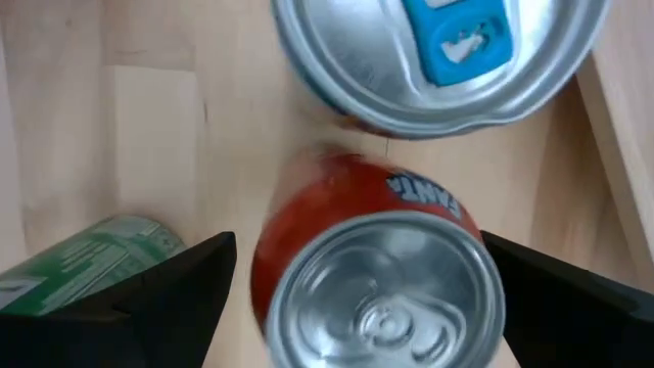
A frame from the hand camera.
sideways offset the blue-tabbed can located at x=439, y=61 vs gripper
Use m. Number only. Count right as positive.
Answer: +0.014
Should the arm shift up or down, in the image from its camera, to be aimed at the blue-tabbed can located at x=439, y=61?
Answer: up
Is the orange-red can located at x=378, y=276 less than 0.09 metres away from the gripper tips or not?
Answer: Yes.
